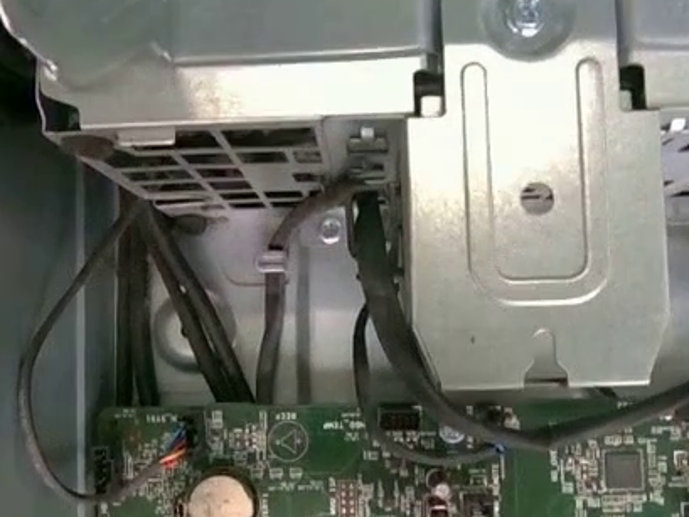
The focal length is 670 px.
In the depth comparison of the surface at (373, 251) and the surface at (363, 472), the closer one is the surface at (373, 251).
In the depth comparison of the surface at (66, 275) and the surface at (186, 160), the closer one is the surface at (186, 160).
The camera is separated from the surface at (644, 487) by 0.197 meters.
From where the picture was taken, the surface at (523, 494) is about 0.199 meters away.
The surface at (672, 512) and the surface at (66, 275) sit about 0.195 meters from each other.
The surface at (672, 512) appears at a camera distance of 0.196 meters.
